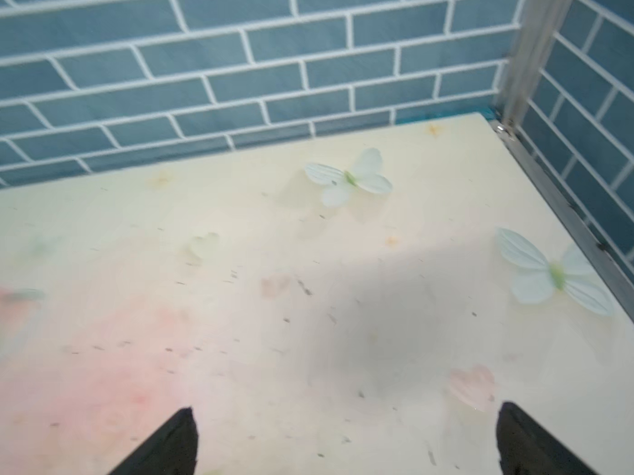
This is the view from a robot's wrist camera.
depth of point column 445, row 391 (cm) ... 23.4
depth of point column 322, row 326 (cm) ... 27.9
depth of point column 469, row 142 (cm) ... 40.3
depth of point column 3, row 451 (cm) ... 25.6
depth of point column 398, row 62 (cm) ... 38.8
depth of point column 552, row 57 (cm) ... 36.1
